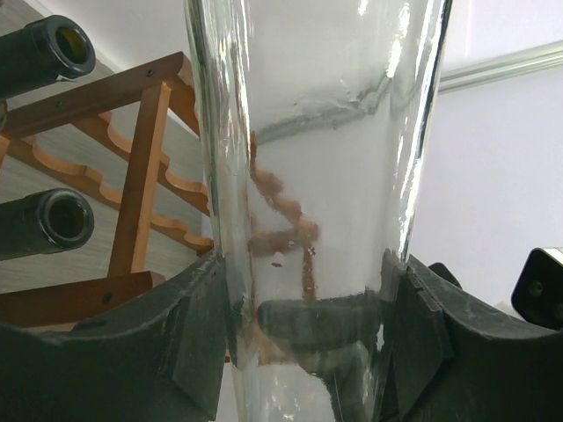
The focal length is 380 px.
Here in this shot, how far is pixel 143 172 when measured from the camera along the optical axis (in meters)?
0.31

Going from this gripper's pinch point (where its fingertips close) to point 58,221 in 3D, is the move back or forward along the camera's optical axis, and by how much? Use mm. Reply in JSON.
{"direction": "forward", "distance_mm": 33}

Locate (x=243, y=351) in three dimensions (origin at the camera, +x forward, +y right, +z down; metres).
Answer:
(0.126, -0.012, 0.046)

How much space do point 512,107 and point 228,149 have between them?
752mm

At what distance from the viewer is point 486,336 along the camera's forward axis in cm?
6.1

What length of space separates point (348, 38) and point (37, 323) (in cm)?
30.9

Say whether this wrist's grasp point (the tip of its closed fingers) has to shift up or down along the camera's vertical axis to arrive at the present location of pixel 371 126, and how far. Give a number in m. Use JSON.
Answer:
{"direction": "up", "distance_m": 0.040}

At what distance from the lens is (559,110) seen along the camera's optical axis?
642mm

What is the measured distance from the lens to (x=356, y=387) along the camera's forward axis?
5.08 inches

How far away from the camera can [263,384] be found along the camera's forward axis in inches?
5.00

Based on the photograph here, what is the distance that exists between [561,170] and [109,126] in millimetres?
695

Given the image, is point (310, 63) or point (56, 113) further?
point (56, 113)

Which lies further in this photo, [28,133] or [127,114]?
[127,114]

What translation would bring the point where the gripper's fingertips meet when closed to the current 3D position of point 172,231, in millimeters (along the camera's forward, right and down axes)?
(542, -201, 18)

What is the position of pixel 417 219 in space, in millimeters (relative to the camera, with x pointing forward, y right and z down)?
(686, 253, 16)

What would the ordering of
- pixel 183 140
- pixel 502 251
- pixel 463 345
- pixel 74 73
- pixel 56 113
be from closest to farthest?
pixel 463 345 → pixel 74 73 → pixel 56 113 → pixel 502 251 → pixel 183 140

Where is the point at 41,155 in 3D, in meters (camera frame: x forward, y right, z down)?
(0.480, -0.287, -0.067)

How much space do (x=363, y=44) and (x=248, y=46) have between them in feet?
0.09

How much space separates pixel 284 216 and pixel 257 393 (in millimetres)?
67

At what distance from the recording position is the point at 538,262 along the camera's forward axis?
0.19 metres

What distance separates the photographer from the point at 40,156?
0.48 meters

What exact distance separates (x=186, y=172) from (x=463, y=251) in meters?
0.56

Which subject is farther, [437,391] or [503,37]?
[503,37]

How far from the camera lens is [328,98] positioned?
9.1 cm

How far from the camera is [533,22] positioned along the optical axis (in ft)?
2.00

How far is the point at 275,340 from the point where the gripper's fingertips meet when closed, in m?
0.04

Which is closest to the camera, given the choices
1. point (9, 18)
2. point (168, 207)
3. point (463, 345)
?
point (463, 345)
